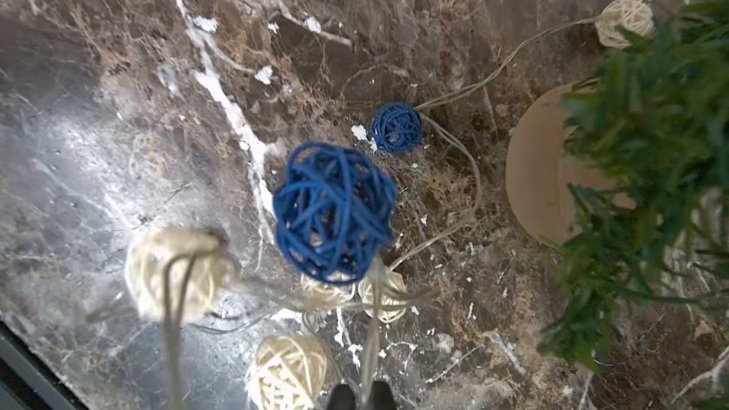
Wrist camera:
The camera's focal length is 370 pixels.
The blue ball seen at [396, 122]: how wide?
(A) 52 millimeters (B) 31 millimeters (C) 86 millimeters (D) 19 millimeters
B

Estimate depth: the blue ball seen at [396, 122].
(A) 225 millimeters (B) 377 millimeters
A

